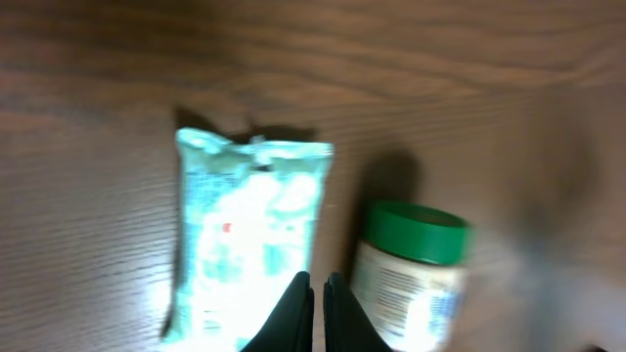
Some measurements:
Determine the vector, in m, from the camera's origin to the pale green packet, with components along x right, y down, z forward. -0.033, 0.004, 0.167
